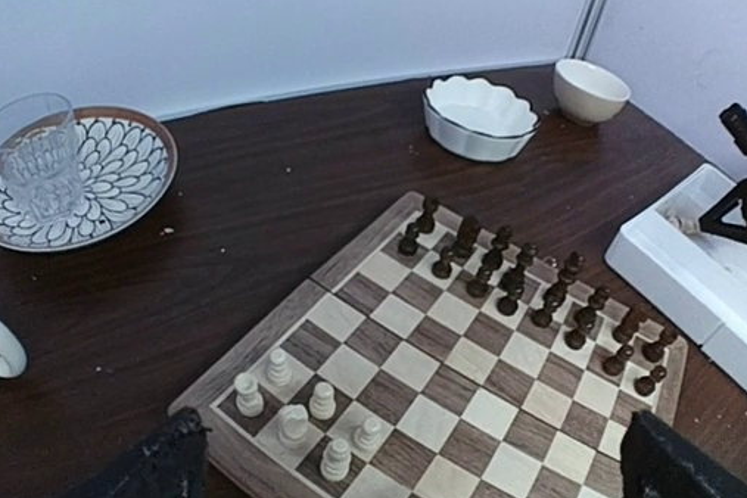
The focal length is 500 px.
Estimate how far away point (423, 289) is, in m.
0.37
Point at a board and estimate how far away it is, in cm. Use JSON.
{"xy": [504, 420], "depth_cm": 29.3}
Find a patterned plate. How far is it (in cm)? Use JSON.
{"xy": [127, 151], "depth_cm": 44.0}
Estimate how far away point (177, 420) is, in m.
0.08
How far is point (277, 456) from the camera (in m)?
0.25
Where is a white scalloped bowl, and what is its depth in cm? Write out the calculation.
Location: (491, 115)
Edges: (425, 100), (529, 139)
Size in the image = √((529 − 425)² + (139 − 100)²) = 111 px
Real size ≈ 13.1 cm
Distance = focal length × real size / size in the image = 500 × 13.1 / 111 = 59.0 cm
